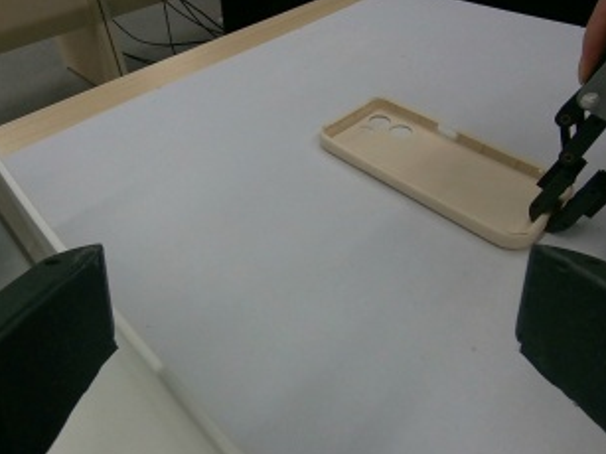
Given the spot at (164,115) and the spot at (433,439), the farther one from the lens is the spot at (164,115).
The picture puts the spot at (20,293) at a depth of 7 centimeters.
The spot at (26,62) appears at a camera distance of 204 centimeters.
